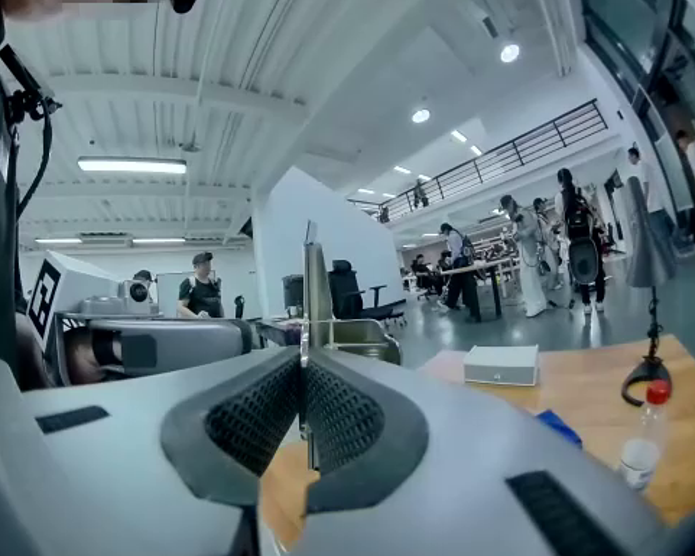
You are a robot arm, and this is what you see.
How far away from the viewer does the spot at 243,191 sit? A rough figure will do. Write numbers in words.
three hundred fourteen centimetres
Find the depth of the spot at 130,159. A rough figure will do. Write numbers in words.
one hundred twenty-six centimetres
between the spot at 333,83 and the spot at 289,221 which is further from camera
the spot at 289,221
